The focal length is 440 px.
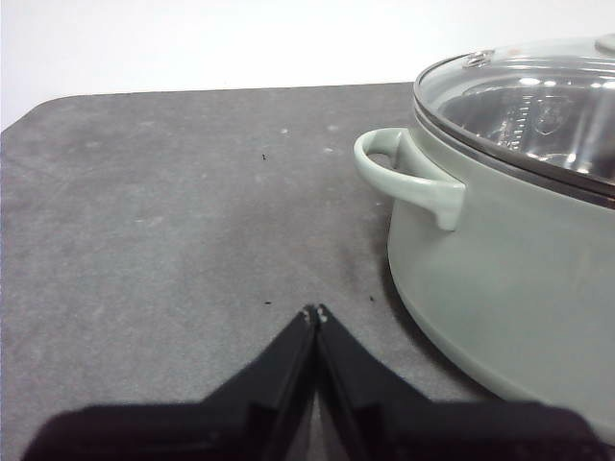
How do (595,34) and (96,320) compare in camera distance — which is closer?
(96,320)

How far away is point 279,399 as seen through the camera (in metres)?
0.079

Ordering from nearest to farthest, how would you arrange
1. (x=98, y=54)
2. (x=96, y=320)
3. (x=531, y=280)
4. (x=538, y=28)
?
(x=531, y=280), (x=96, y=320), (x=98, y=54), (x=538, y=28)

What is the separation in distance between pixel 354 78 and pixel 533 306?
638mm

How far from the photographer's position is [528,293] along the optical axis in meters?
0.188

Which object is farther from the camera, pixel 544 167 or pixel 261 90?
pixel 261 90

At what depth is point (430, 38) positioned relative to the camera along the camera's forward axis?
731mm

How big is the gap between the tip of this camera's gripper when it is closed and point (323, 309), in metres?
0.006

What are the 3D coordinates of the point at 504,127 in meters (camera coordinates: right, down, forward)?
(0.137, -0.075, 0.317)

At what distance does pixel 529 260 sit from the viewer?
18.2 cm

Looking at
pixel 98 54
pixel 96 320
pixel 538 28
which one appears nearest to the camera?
pixel 96 320

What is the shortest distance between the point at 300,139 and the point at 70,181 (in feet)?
0.862

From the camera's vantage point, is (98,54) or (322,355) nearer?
(322,355)

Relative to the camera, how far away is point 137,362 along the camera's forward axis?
26.9 cm

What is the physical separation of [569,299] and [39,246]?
15.12 inches

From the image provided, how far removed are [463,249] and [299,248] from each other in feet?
0.584

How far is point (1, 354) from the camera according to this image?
10.80 inches

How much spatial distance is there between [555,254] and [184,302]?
0.237 meters

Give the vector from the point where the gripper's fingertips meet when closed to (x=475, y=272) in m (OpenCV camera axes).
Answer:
(0.075, -0.008, 0.072)

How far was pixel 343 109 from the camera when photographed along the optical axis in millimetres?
642

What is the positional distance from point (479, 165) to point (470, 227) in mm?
29

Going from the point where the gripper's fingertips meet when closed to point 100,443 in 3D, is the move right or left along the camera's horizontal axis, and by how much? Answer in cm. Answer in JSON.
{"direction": "left", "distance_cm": 2.5}

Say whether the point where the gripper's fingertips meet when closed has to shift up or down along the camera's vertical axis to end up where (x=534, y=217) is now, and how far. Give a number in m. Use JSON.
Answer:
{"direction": "up", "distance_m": 0.032}

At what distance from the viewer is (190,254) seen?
14.10 inches

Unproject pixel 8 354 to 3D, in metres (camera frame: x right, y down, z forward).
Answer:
(-0.192, 0.078, 0.274)

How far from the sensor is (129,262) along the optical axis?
1.144ft

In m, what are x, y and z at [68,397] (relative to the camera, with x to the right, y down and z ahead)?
(-0.140, 0.095, 0.249)
